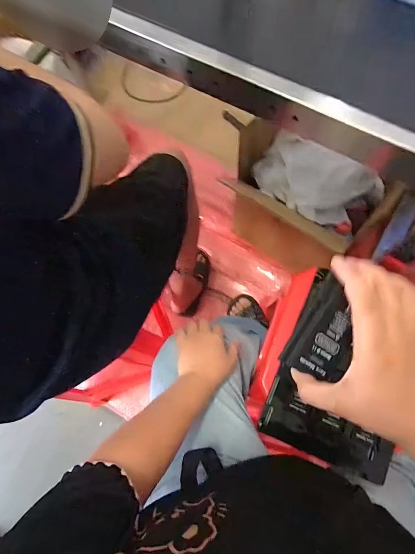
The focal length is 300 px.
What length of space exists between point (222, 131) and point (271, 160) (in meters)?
0.483

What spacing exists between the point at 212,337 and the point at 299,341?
25.0 cm

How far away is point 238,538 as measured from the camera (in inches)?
13.62

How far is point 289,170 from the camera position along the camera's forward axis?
843mm

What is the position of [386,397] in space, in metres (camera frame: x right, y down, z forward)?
(0.136, 0.092, 0.208)

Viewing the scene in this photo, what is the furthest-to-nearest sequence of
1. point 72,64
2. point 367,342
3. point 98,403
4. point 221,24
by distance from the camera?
point 72,64
point 98,403
point 221,24
point 367,342

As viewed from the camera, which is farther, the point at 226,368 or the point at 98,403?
the point at 98,403

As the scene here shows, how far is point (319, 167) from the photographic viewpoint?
79.7cm

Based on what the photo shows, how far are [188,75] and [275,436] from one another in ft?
1.924

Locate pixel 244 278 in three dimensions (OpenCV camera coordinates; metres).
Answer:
(0.146, 0.012, 1.122)

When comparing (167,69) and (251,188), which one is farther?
(251,188)

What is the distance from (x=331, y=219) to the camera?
32.98 inches

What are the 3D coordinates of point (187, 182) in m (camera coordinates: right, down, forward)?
(-0.040, -0.221, 0.757)

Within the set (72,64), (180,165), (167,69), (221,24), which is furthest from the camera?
(72,64)

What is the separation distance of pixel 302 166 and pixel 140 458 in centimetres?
77.8

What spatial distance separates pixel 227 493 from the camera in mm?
374

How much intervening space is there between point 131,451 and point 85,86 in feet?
4.530

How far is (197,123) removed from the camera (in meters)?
1.350

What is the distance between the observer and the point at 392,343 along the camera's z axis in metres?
0.207

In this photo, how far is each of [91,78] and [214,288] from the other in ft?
3.080

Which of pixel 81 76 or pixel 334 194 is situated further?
pixel 81 76

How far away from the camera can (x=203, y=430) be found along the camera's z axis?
0.429 meters

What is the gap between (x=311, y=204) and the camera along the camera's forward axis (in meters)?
0.828
